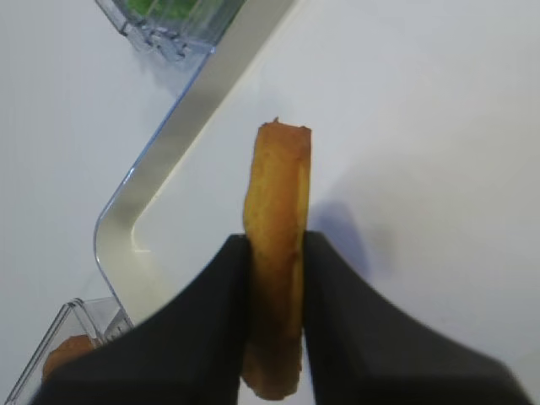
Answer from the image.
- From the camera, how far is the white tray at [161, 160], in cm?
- 28.1 cm
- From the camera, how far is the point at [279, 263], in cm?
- 11.4 cm
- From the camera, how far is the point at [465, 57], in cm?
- 19.4 cm
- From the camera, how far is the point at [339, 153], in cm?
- 22.6 cm
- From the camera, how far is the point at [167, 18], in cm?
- 21.5 cm
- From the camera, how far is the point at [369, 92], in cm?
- 21.8 cm
